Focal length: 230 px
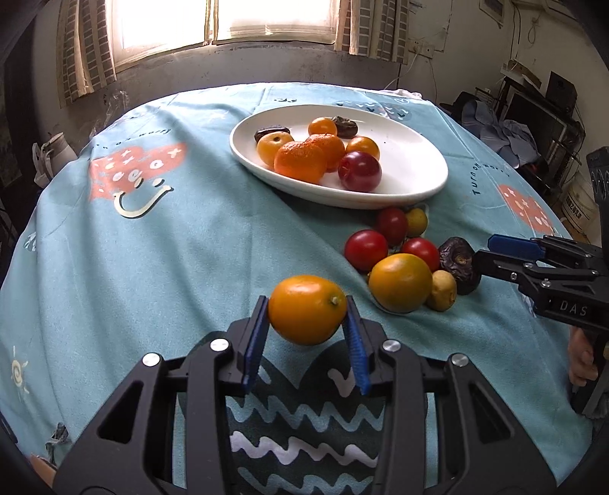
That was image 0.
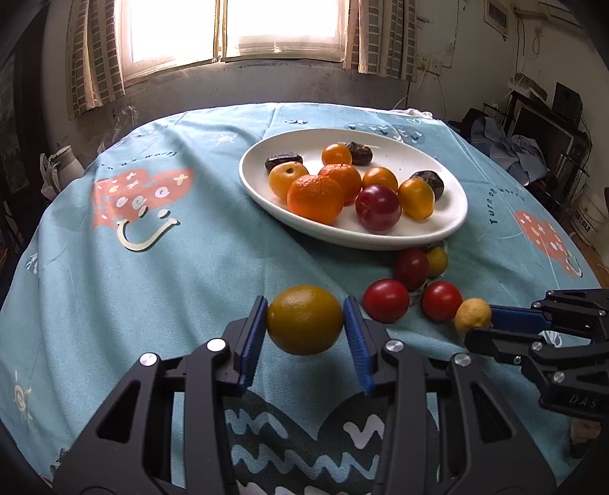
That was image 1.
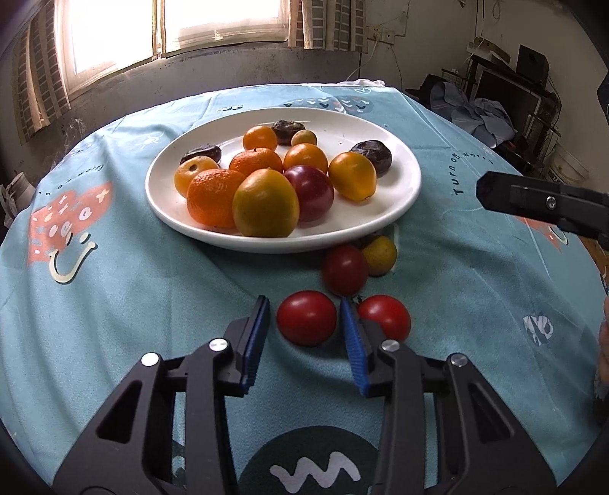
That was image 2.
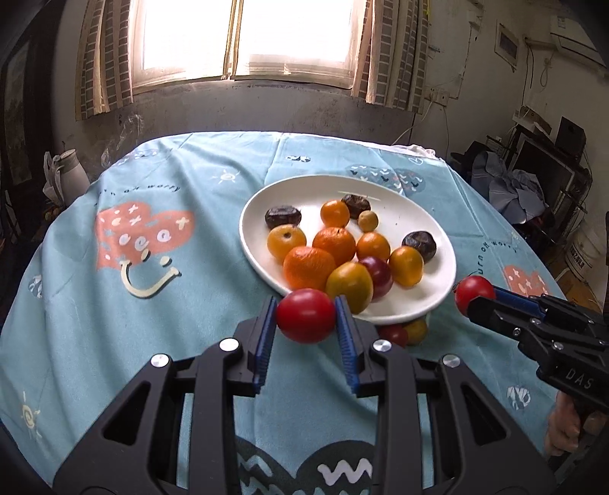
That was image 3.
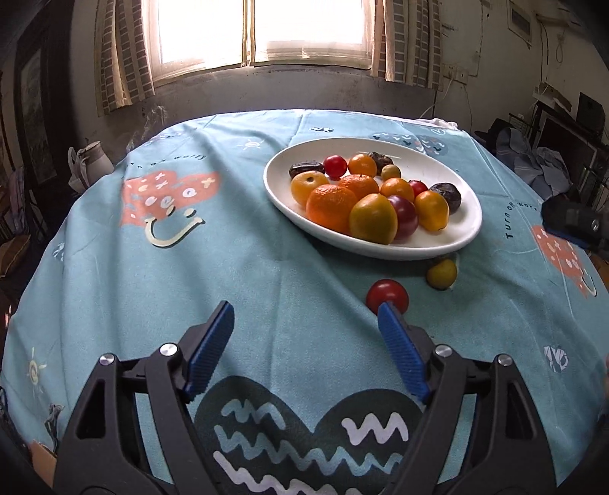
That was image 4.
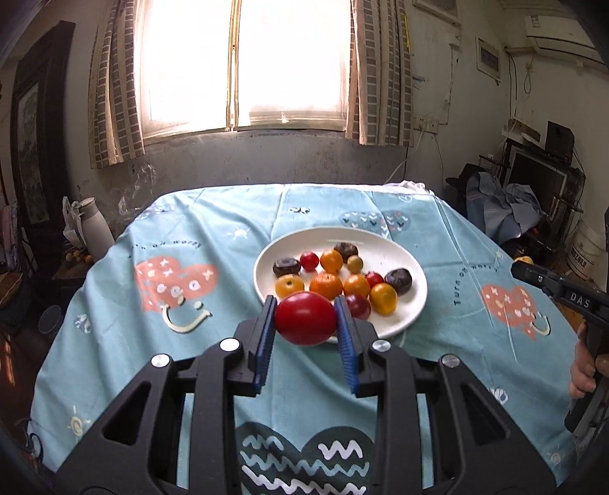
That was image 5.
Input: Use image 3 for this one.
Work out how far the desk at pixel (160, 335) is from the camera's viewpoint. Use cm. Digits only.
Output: 16.1
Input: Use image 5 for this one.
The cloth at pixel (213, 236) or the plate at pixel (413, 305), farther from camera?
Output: cloth
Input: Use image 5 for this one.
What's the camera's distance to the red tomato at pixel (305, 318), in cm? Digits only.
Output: 10.7
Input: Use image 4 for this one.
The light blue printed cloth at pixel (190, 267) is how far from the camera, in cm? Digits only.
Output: 18.5
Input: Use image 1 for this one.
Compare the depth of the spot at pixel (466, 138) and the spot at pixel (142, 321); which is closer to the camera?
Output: spot at pixel (142, 321)
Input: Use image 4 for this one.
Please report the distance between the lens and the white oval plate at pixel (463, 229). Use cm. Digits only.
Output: 20.9
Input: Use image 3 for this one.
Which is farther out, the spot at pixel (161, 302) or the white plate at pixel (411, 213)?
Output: white plate at pixel (411, 213)
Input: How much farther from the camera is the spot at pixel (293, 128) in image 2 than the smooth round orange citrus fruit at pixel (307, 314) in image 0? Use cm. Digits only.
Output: 14.9
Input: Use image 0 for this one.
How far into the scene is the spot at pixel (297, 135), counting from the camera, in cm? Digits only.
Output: 29.6
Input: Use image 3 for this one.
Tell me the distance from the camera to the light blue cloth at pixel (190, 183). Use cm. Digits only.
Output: 30.4
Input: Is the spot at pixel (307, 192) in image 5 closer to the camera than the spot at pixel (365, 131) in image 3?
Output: yes
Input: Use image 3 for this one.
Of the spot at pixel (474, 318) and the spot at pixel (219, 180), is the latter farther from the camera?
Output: yes
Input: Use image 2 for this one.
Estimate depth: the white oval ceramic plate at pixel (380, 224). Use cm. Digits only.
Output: 13.2
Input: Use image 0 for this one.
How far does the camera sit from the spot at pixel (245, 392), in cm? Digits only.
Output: 6.3
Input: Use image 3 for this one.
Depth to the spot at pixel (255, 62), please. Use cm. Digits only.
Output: 77.0
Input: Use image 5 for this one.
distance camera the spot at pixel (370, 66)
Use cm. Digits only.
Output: 73.3
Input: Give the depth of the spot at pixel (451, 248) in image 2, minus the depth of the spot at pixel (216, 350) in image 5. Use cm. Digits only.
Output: 9.4
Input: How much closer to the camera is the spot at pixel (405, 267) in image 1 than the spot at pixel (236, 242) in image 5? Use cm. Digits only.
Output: 26.2
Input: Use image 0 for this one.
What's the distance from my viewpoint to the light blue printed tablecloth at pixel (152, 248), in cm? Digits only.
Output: 16.0
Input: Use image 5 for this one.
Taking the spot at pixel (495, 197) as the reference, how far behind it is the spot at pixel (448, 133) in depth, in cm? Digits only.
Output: 22.1
